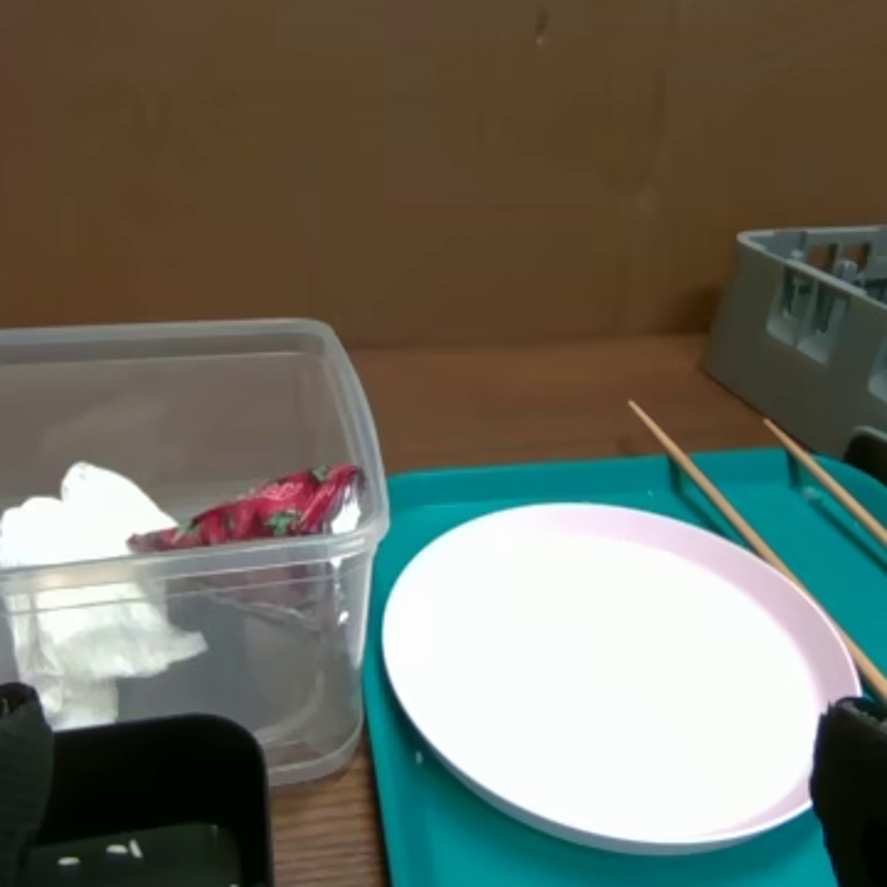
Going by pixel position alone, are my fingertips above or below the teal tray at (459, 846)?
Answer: above
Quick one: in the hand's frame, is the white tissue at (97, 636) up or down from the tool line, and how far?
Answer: down by 8.4 cm
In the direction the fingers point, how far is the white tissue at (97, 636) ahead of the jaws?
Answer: 11.8 cm
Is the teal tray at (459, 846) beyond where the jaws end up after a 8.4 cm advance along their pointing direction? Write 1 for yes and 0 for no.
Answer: 1
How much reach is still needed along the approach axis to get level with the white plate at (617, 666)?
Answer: 18.7 cm
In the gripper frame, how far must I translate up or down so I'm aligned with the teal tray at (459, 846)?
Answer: down by 16.2 cm
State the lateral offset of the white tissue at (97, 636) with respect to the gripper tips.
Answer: left by 10.1 cm
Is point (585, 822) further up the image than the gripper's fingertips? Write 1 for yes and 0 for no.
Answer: 0
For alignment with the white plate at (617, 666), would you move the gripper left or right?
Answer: right
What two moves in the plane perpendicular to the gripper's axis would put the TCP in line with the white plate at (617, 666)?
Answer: right by 7.5 cm and down by 15.6 cm
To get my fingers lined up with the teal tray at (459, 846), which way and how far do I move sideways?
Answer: right by 0.8 cm
